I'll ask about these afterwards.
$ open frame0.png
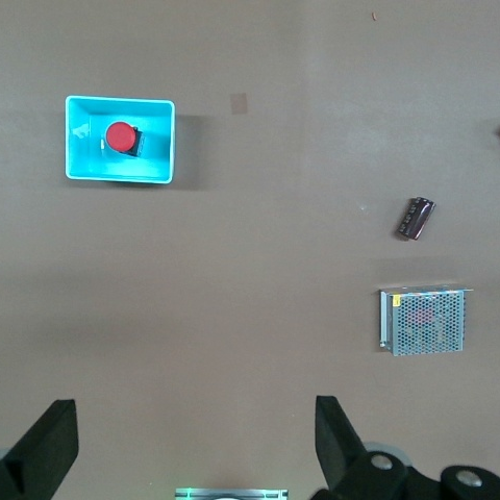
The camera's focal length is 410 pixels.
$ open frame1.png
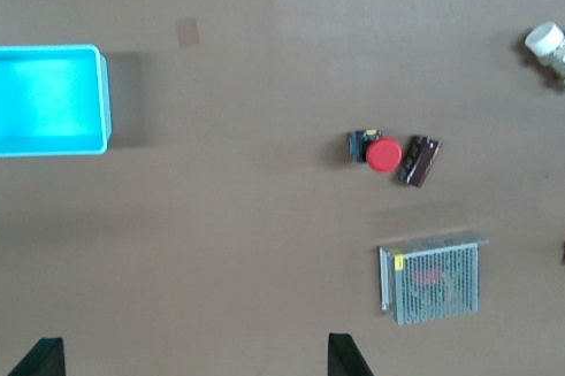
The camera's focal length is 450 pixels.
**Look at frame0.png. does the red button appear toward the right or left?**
Left.

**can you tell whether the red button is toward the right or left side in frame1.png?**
Right.

